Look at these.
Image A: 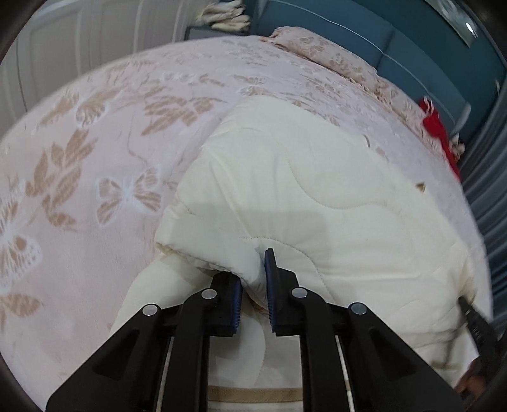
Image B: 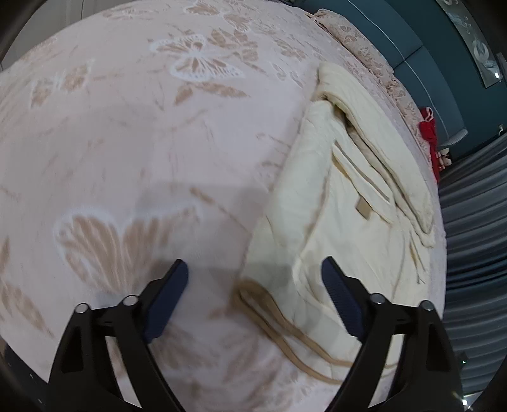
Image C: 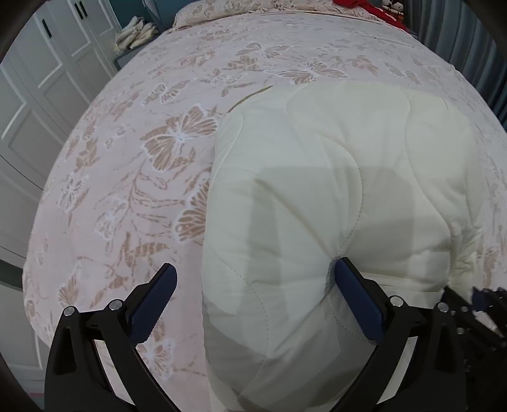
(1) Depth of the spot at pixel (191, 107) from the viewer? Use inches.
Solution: 12.0 in
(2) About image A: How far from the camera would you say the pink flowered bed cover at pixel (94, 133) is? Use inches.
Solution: 6.0 in
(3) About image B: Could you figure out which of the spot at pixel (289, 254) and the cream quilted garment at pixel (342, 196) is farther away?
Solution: the cream quilted garment at pixel (342, 196)
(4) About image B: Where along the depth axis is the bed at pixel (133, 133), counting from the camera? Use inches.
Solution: 4.5 in
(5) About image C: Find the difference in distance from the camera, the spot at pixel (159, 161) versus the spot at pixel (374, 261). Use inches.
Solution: 5.6 in
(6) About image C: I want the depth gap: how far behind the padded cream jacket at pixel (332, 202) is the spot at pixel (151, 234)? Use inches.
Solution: 3.6 in
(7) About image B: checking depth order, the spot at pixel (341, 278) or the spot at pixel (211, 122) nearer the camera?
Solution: the spot at pixel (341, 278)
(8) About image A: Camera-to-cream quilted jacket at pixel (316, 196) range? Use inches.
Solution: 5.4 in
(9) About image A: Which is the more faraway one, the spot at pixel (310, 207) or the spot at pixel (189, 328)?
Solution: the spot at pixel (310, 207)
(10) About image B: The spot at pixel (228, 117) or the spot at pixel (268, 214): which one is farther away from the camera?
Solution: the spot at pixel (228, 117)
